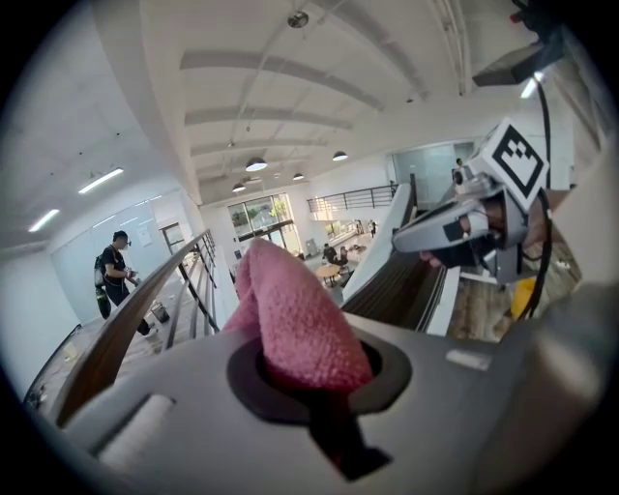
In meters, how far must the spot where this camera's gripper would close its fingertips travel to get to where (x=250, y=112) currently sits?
4.394

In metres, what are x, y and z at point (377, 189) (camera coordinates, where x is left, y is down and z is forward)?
(-2.664, -2.057, 5.294)

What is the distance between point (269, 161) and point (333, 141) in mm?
2969

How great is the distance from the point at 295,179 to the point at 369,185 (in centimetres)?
354.9

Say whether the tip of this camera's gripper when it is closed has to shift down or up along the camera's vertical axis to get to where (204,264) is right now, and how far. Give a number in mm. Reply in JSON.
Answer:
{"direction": "down", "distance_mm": 307}

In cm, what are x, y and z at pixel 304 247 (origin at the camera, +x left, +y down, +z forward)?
(39.1, 38.8, 902.4)

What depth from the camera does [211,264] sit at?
119.61 inches

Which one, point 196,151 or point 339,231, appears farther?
point 339,231

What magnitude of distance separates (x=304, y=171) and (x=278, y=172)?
1.577 meters

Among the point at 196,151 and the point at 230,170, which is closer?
the point at 196,151

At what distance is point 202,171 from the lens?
14.763ft

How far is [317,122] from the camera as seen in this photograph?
3.845m

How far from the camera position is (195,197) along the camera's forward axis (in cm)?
403.4

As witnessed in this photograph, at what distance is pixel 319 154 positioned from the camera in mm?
6428

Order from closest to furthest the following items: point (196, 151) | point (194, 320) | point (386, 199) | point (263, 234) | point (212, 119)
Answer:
point (194, 320)
point (212, 119)
point (196, 151)
point (386, 199)
point (263, 234)

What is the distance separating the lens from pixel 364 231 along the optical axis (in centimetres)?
838.3

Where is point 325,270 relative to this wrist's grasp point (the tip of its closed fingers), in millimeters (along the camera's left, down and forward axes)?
(-627, 1195, 5944)

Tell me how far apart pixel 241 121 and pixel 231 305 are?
4.006m

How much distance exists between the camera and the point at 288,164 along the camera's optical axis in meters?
7.216

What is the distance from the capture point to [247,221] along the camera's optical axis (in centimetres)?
709.7

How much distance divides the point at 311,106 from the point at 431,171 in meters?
5.055

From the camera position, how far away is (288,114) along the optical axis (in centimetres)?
328.0

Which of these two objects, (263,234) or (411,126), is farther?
(263,234)

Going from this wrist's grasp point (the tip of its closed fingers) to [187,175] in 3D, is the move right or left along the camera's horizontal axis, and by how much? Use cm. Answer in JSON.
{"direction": "left", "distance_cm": 222.1}

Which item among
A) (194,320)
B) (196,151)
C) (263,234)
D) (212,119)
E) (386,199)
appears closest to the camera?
(194,320)

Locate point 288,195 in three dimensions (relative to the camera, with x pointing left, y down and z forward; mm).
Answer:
(1238, -2572, 8036)

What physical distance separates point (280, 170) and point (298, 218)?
9.611 ft
